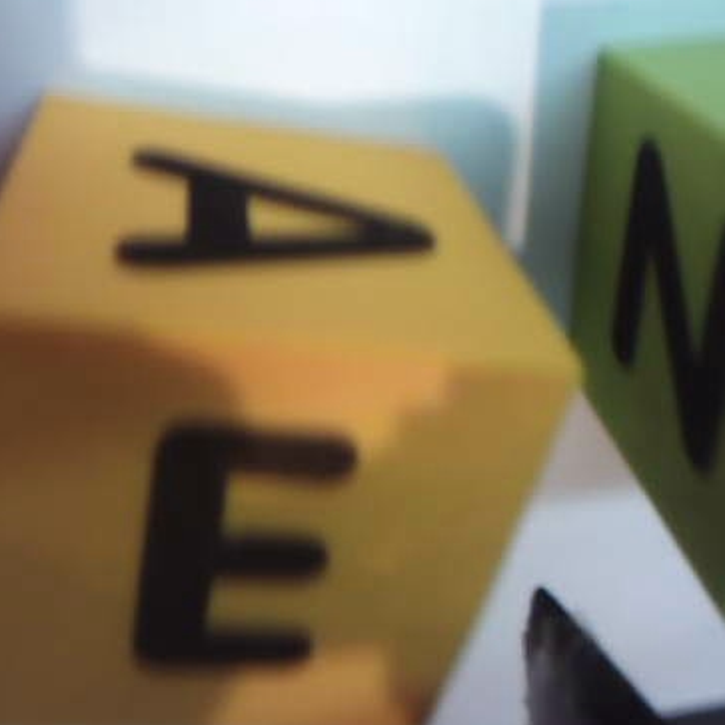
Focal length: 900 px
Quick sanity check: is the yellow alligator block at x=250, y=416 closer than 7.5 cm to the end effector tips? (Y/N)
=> Y.
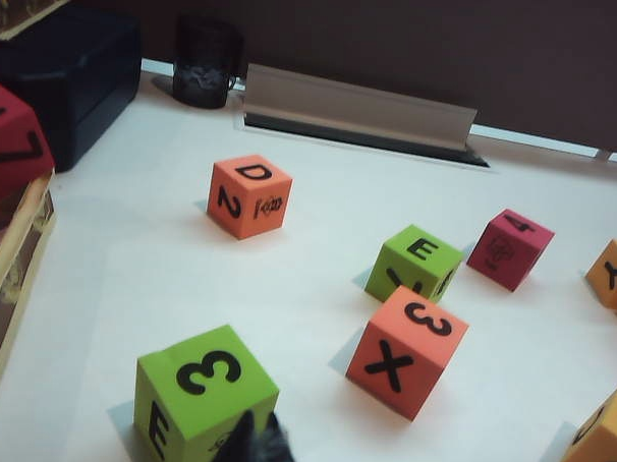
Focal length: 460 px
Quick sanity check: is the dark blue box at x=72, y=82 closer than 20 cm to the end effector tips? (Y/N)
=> N.
